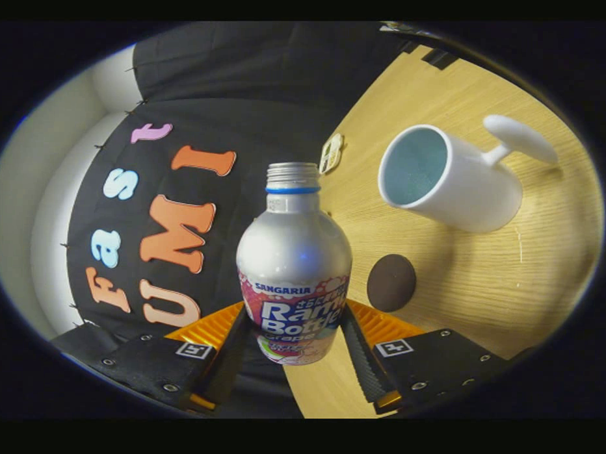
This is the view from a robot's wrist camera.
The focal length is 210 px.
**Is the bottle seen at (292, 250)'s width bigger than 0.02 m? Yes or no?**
Yes

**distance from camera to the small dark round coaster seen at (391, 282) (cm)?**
18.8 cm or so.

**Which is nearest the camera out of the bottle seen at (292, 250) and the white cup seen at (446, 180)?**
The white cup sits closer.

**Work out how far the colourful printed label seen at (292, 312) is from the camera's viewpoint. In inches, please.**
Depth: 3.9 in.

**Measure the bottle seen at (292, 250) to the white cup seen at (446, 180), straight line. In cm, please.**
7.3 cm

